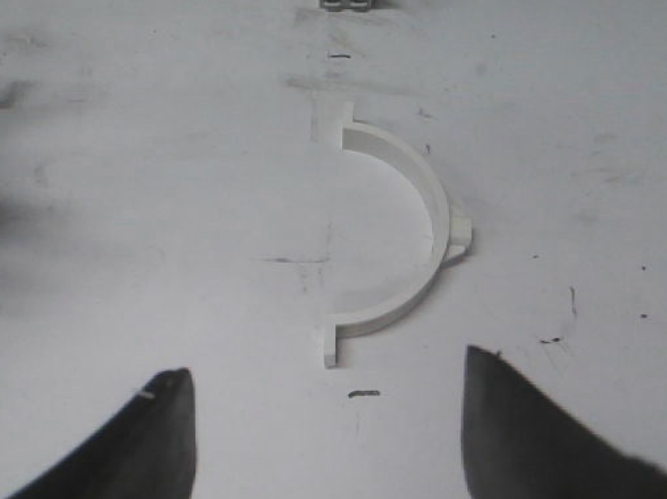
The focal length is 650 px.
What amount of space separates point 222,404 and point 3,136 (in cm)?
21.1

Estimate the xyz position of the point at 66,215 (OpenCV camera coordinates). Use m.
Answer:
(-0.148, -0.019, 0.360)

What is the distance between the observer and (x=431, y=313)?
33.9 centimetres

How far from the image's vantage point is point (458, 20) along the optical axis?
0.427m

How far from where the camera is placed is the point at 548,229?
1.183 feet

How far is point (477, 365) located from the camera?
111 mm

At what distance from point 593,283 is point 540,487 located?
285mm

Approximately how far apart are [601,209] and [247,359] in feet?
0.692

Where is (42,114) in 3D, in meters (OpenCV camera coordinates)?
(-0.175, -0.082, 0.390)

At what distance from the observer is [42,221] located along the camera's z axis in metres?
0.358

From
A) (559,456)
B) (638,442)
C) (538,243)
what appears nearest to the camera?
(559,456)

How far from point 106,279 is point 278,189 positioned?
0.105 meters

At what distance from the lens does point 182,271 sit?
0.347 metres

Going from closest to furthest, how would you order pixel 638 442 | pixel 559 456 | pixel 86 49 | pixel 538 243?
pixel 559 456 < pixel 638 442 < pixel 538 243 < pixel 86 49

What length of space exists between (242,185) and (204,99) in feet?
0.220

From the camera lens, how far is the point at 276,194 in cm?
36.9

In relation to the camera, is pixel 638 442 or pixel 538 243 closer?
pixel 638 442

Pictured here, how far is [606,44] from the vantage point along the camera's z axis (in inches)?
16.49

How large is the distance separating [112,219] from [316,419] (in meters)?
0.157

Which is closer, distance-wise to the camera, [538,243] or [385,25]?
[538,243]

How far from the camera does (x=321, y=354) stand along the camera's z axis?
0.329 m

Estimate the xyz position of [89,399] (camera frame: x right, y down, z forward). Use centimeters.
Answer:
(-11.9, 7.3, 31.7)

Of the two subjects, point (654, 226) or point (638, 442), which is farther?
point (654, 226)
